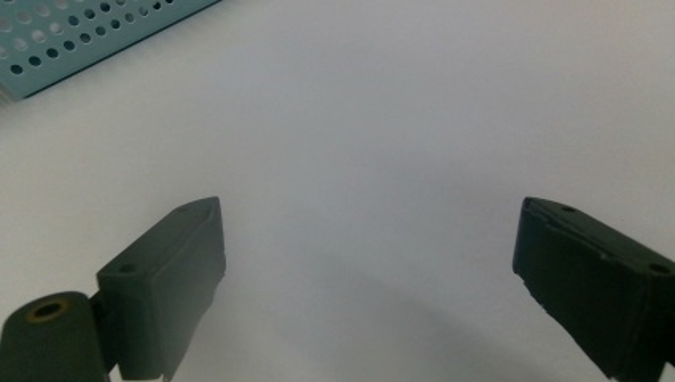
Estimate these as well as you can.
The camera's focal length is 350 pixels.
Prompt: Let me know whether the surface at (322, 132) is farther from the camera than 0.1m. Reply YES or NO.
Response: YES

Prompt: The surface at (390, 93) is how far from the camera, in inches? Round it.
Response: 9in from the camera.

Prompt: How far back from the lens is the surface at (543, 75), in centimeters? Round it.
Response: The camera is 22cm from the surface at (543, 75).

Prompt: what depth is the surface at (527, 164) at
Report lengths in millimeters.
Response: The camera is 177mm from the surface at (527, 164).

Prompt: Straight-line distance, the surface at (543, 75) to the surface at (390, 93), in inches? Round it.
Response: About 4in apart.

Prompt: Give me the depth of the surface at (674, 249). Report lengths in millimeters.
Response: Its depth is about 140mm.

